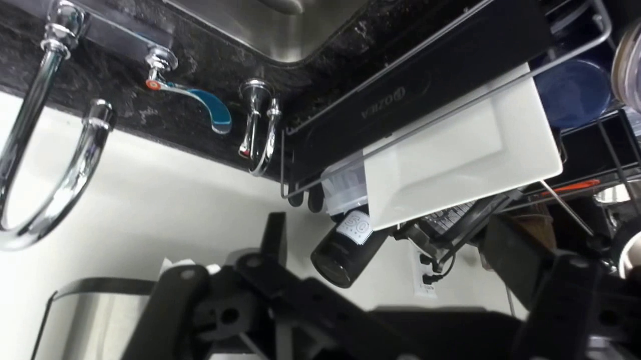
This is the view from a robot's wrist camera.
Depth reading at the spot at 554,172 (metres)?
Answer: 0.269 m
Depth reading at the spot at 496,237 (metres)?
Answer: 0.153 m
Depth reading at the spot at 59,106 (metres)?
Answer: 0.479 m
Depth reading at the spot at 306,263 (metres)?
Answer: 0.601 m
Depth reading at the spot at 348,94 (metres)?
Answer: 0.463 m
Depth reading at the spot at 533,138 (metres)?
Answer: 0.288 m
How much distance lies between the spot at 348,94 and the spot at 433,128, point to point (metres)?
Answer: 0.137 m
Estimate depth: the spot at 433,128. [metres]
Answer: 0.365 m
